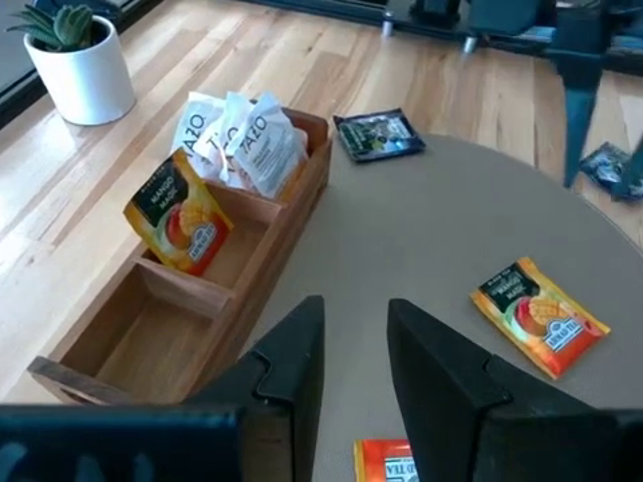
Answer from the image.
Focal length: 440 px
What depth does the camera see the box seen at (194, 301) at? approximately 275 millimetres
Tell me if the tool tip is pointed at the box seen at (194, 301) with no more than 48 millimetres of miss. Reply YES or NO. NO
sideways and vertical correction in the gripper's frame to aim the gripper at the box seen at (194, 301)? left: 93 millimetres / down: 73 millimetres
